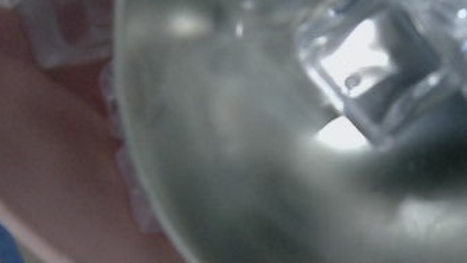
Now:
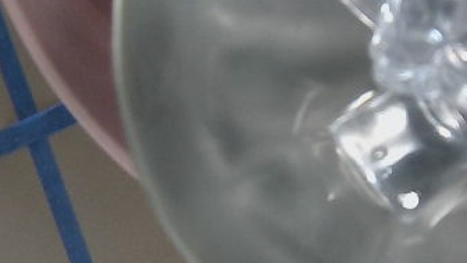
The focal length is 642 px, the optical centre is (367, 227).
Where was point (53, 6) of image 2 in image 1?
out of view
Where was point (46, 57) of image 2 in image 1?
out of view
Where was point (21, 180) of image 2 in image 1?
out of view
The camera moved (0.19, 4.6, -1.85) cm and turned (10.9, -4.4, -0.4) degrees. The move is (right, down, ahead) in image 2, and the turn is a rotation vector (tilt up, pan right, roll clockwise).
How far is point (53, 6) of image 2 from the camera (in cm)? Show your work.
Same point in image 1: out of view, so can't triangulate
Depth ≈ 15.6 cm
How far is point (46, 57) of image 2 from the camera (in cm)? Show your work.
Same point in image 1: out of view, so can't triangulate
Depth ≈ 14.7 cm
